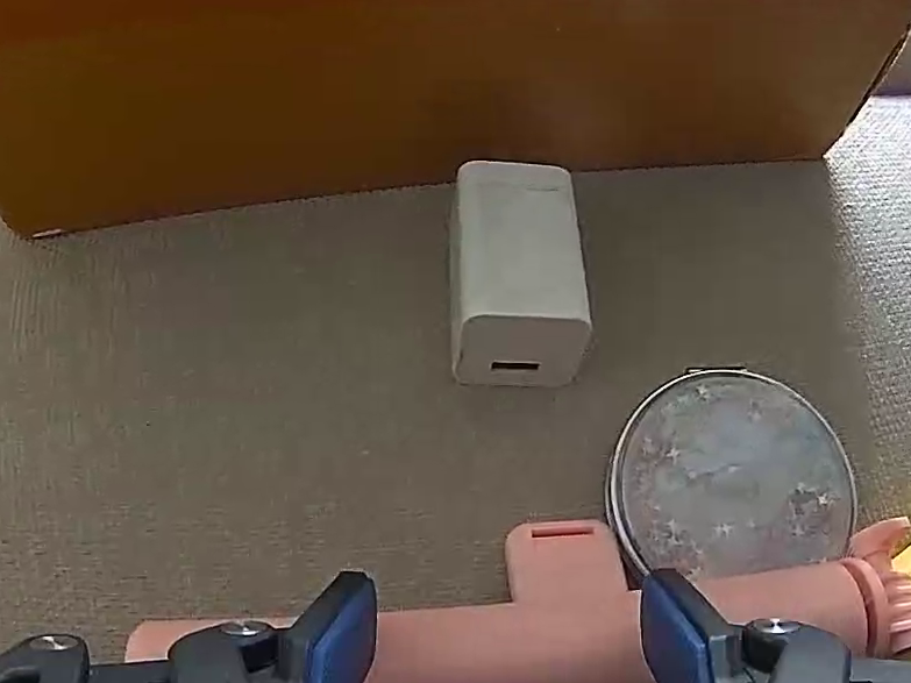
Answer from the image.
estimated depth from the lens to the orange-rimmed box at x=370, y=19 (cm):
20.4
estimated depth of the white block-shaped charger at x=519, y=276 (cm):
22.7
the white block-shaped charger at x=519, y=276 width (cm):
3.5
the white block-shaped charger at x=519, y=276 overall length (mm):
65
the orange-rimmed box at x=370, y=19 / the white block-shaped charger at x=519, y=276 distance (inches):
3.1
